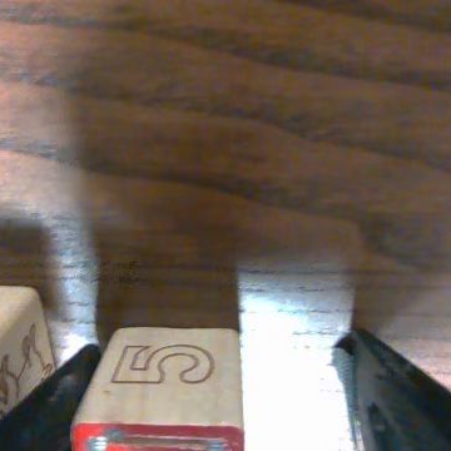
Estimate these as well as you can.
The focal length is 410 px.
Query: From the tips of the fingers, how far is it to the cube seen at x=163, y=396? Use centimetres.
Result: 2.2 centimetres
